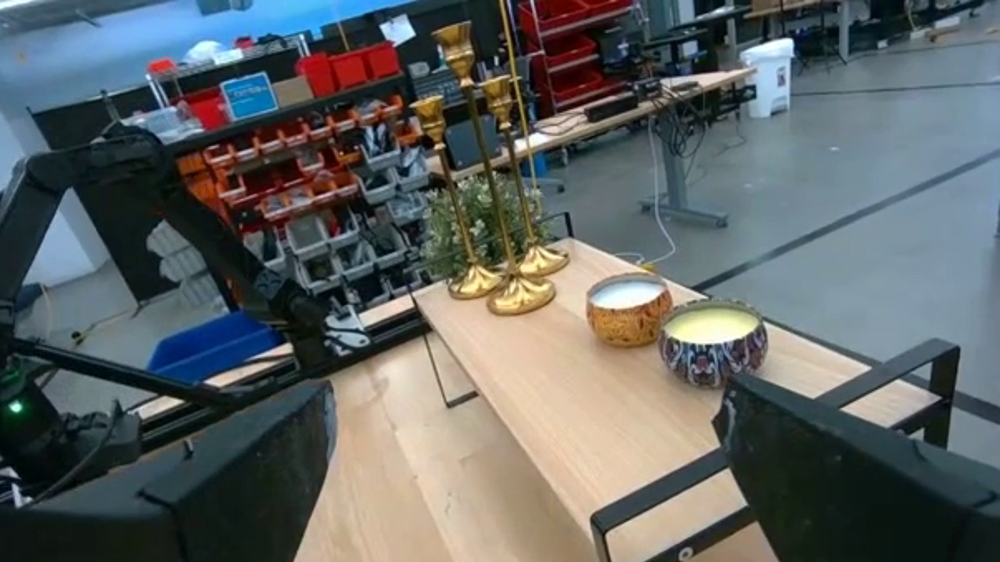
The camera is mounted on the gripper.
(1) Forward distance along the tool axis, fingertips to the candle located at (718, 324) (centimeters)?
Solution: 20.7 centimeters
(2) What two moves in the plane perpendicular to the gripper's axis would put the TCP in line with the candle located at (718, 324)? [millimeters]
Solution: Right: 139 millimeters / down: 71 millimeters
